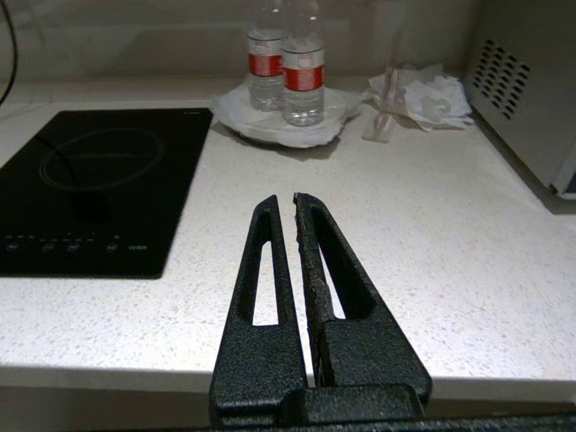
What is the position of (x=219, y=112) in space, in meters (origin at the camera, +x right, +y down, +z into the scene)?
(-0.117, -0.173, 0.640)

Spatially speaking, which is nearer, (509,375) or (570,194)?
(509,375)

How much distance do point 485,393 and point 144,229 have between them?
0.39m

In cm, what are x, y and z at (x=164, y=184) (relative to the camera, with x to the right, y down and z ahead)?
(-17.6, -4.4, 53.6)

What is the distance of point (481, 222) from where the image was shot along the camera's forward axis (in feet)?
1.59

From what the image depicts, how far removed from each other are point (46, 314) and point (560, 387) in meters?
0.48

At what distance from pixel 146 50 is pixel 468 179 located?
617 millimetres

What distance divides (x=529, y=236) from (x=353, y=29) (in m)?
0.47

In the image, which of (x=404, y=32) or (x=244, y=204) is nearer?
(x=244, y=204)

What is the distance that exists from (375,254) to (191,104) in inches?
19.50

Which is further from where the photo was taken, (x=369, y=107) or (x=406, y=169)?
(x=369, y=107)

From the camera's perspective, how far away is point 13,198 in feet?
1.67

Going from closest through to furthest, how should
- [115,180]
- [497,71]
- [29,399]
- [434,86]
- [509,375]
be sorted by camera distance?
[509,375] → [29,399] → [115,180] → [497,71] → [434,86]

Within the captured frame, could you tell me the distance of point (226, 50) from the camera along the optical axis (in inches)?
28.76

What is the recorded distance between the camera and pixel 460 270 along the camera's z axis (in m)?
0.42

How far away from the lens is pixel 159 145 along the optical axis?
2.038 ft

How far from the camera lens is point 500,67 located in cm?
60.7

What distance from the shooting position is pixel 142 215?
483 millimetres

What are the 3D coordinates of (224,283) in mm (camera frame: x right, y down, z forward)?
(-69, 72, 406)

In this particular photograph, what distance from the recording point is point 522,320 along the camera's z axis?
0.38m

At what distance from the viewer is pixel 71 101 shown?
2.505ft

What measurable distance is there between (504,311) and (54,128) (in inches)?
29.13

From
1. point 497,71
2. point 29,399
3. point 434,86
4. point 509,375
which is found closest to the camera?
point 509,375
